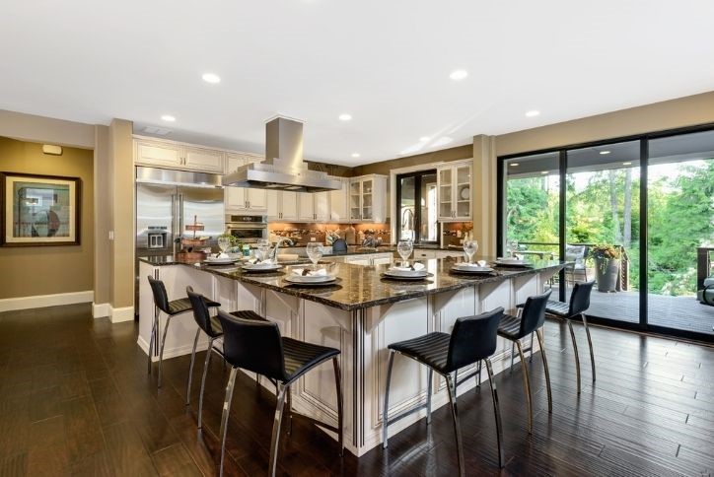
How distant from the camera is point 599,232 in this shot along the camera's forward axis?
15.3 ft

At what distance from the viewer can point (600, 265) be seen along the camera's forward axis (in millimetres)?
4848

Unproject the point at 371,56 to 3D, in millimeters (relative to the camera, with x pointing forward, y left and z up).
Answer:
(2941, -118, 1506)

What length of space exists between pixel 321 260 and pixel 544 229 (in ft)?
10.7

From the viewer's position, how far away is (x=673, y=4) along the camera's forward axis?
7.46 feet

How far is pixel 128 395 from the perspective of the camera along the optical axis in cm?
257

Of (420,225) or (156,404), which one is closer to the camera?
(156,404)

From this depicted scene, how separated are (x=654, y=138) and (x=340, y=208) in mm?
5072

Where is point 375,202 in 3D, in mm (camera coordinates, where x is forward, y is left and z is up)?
(7137, -366, 723)

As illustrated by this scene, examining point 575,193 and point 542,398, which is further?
point 575,193

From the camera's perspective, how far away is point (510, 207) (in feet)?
18.0

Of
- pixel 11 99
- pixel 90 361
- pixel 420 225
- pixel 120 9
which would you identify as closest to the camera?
pixel 120 9

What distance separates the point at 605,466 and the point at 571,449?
0.16 meters

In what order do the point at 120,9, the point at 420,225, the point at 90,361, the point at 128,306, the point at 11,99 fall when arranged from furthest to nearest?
the point at 420,225
the point at 128,306
the point at 11,99
the point at 90,361
the point at 120,9

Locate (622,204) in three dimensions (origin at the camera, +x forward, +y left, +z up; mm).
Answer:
(4422, -3307, 423)

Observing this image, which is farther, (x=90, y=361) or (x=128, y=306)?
(x=128, y=306)

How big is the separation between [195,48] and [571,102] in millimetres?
3849

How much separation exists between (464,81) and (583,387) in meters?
2.82

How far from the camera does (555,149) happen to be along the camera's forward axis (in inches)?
192

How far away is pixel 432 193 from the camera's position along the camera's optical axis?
662cm

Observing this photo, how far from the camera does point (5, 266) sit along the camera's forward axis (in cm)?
521

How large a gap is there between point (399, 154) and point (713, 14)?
455 centimetres

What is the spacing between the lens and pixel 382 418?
204 centimetres
